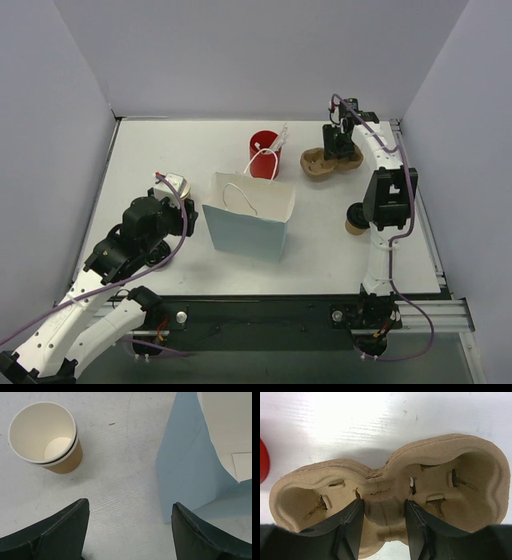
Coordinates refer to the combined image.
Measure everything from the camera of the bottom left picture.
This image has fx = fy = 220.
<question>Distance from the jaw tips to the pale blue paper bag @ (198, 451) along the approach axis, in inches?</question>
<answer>1.1 inches ahead.</answer>
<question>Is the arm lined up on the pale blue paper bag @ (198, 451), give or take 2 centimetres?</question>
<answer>No</answer>
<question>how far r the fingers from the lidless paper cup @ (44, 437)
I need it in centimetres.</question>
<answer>25.8 centimetres in a straight line.</answer>
